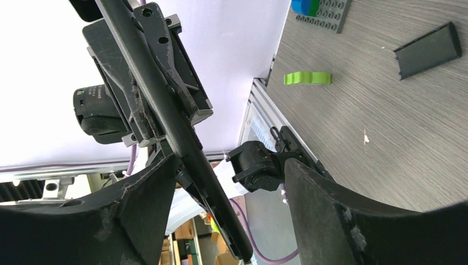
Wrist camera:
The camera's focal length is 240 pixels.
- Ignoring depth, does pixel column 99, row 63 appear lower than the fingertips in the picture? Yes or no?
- no
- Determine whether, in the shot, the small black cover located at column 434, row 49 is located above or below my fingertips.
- above
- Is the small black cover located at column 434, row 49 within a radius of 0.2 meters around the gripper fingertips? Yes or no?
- no
